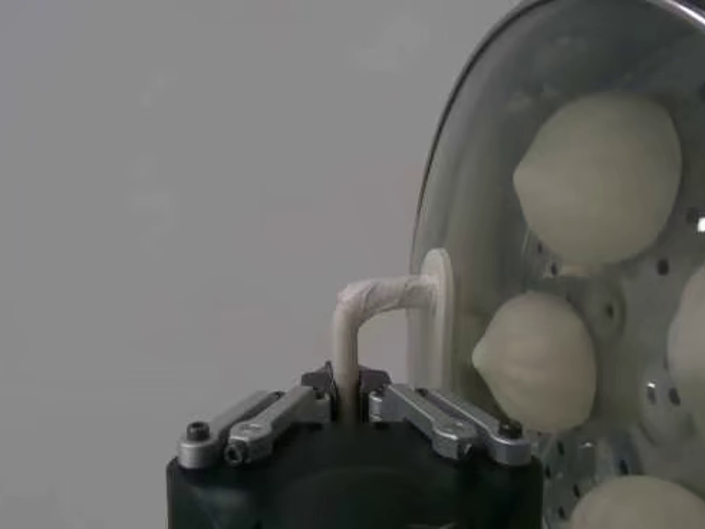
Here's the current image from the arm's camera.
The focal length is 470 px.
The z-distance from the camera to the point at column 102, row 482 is 17.7in.
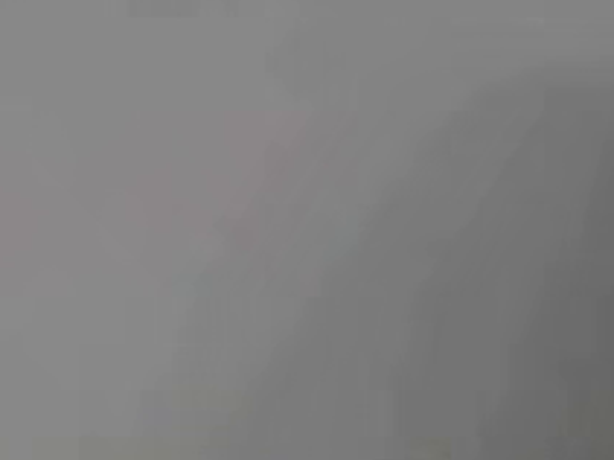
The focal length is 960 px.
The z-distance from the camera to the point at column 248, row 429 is 21.2in.
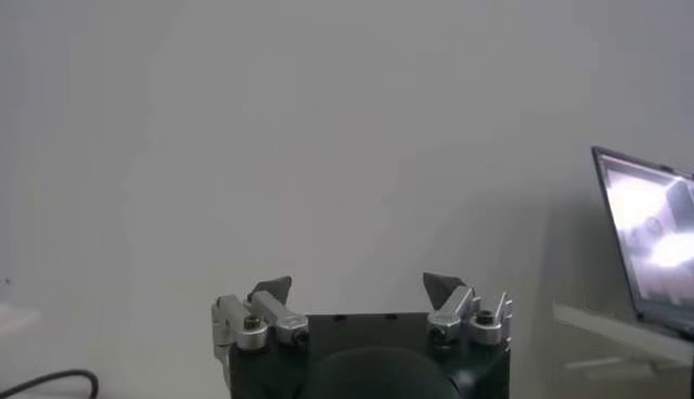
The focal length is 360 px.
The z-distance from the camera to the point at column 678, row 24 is 26.5in.
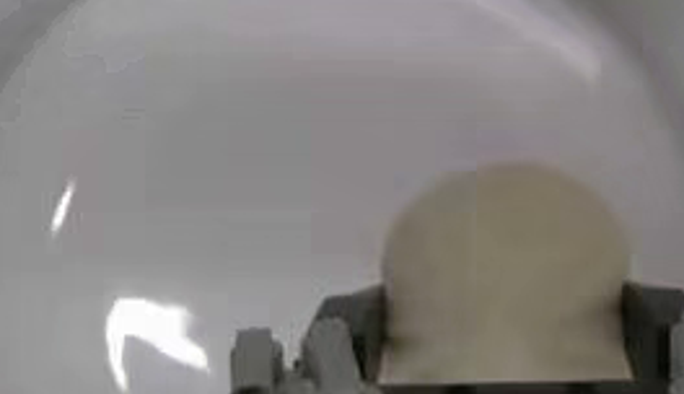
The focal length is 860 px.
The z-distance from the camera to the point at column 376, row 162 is 14.7in.
